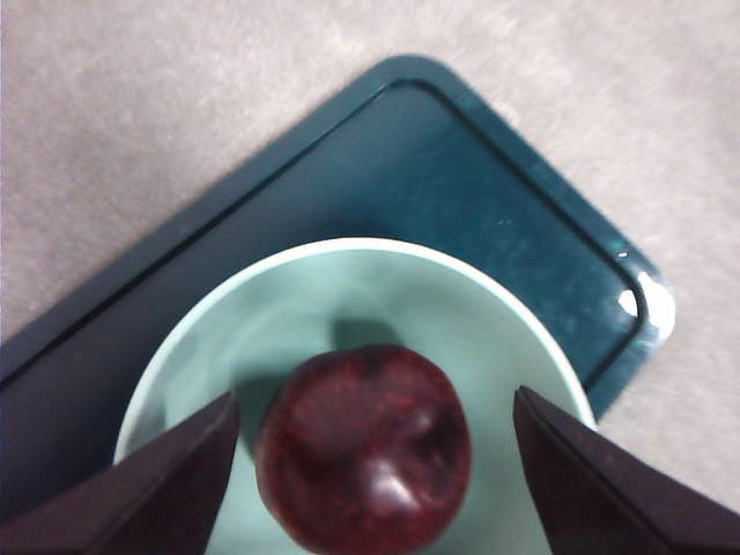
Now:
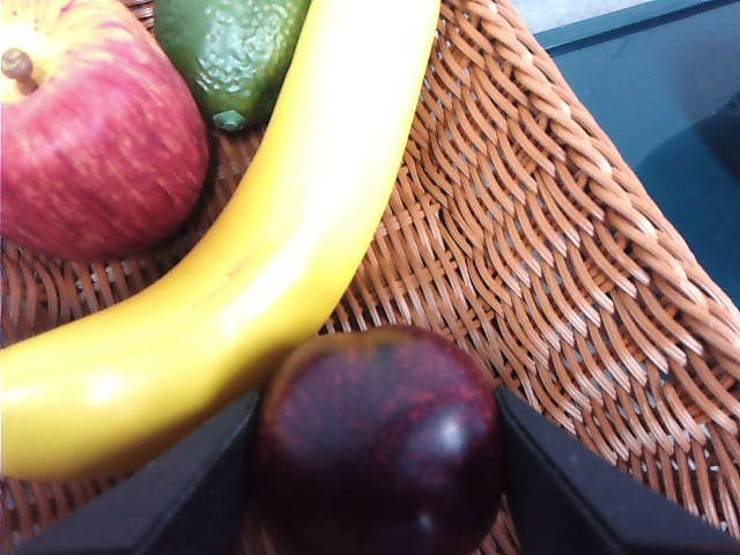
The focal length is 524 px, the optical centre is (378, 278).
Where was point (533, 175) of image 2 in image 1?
out of view
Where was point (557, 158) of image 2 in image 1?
out of view
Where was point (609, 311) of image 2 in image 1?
out of view
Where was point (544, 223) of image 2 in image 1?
out of view
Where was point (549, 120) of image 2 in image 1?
out of view
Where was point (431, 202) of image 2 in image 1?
out of view
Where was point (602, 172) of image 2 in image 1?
out of view
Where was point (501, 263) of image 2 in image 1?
out of view
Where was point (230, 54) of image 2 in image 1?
out of view
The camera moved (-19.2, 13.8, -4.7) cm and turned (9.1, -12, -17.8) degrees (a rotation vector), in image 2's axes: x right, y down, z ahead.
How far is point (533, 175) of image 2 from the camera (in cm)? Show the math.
Match in image 1: out of view, so can't triangulate
Depth: about 16.1 cm
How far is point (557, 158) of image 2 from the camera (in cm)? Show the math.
Match in image 1: out of view, so can't triangulate
Depth: about 15.2 cm
